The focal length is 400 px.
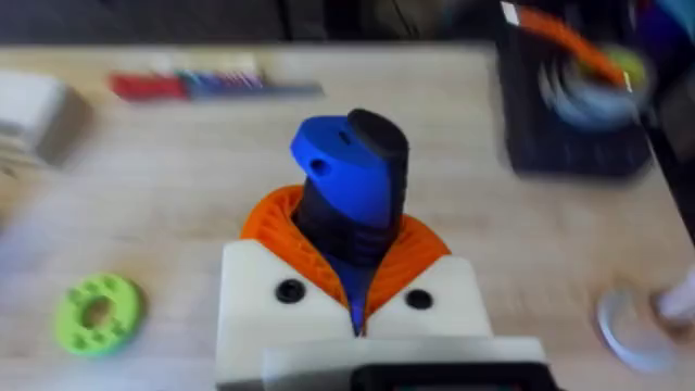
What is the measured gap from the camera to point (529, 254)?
20.25 inches

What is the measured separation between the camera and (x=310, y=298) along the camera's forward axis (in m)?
0.136

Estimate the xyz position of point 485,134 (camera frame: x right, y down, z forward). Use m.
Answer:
(0.200, -0.084, 0.594)

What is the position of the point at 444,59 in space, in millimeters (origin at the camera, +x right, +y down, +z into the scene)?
(152, -216, 654)

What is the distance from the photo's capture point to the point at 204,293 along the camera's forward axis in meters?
0.477

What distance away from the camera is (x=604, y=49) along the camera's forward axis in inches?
22.11

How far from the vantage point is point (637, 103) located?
1.645ft

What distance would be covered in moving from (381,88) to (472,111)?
0.145m

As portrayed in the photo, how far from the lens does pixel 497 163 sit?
1.880 feet

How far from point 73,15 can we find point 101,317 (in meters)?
2.072

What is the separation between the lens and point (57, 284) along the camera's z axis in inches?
18.70

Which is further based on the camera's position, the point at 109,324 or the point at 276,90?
the point at 276,90

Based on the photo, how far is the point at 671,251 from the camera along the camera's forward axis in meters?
0.523

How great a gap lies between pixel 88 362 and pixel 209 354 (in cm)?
13.1

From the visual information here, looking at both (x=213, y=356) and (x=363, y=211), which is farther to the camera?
(x=213, y=356)

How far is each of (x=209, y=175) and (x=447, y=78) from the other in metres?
0.395

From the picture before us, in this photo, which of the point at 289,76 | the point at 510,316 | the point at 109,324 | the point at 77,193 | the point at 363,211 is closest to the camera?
the point at 363,211
